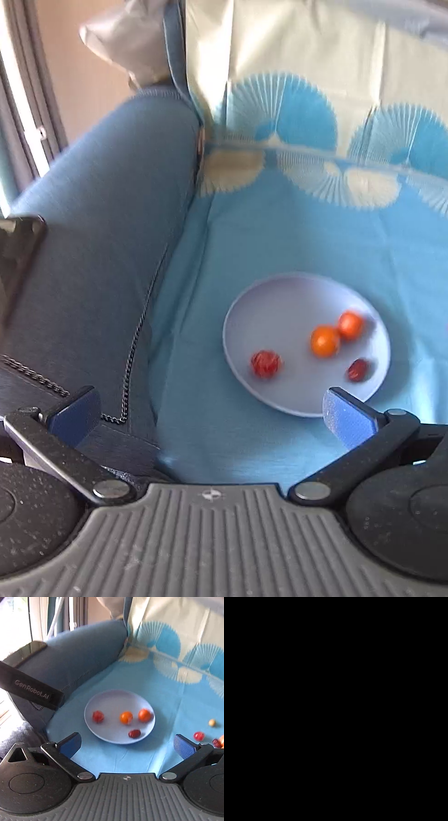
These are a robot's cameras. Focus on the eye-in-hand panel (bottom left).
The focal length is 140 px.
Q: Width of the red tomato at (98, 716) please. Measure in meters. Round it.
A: 0.03 m
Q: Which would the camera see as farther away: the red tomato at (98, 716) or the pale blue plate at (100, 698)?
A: the pale blue plate
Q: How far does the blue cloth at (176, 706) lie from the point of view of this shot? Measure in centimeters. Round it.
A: 49 cm
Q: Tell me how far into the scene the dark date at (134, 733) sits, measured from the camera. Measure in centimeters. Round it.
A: 36 cm
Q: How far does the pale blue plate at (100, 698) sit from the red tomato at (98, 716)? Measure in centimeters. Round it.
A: 8 cm
